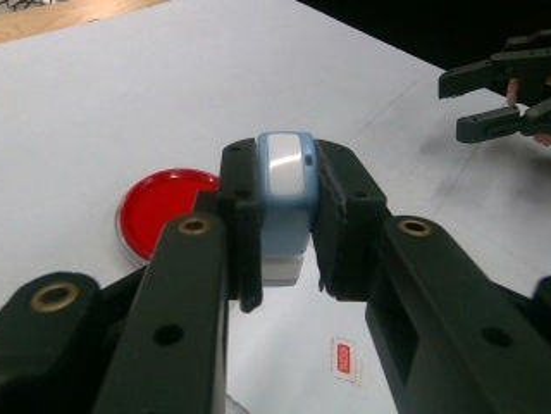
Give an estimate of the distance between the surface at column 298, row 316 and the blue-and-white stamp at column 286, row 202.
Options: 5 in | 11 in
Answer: 5 in
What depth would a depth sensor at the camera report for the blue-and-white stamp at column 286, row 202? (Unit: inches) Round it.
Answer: 4 in
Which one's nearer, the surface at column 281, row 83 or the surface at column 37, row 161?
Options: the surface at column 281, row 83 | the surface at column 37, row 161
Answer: the surface at column 37, row 161
